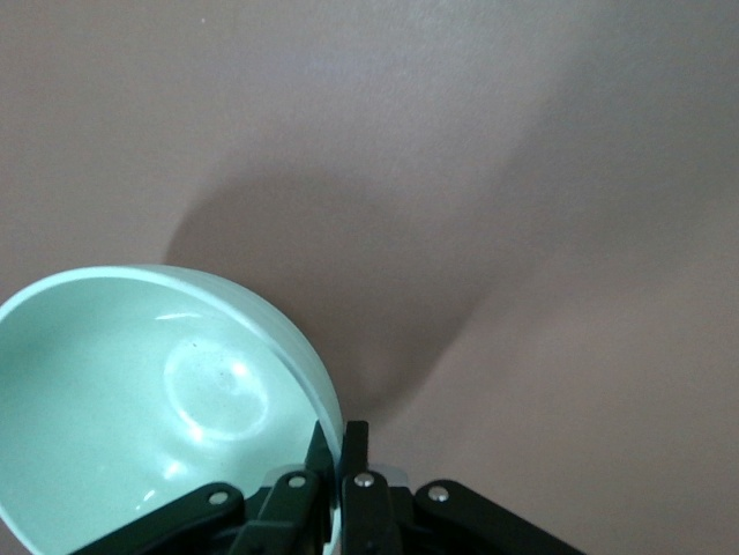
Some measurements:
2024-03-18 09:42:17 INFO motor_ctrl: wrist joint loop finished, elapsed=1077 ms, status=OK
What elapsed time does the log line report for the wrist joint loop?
The log reports an elapsed time of 1077 ms.
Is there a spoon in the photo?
No, there's no spoon.
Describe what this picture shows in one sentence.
A black robot gripper holds the rim of a pale mint-green bowl in front of a plain greyish-brown surface with shadows on it.
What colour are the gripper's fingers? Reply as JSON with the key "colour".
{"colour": "black"}
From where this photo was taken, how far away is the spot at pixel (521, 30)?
About 17.5 cm
